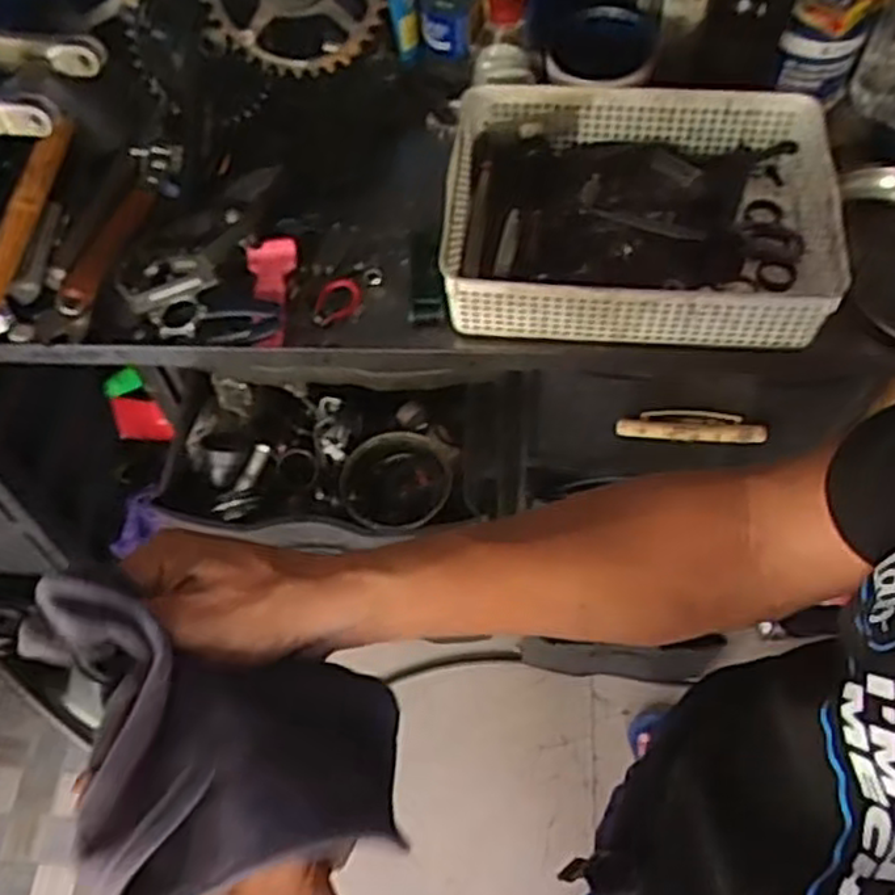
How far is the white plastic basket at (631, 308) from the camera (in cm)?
81.0
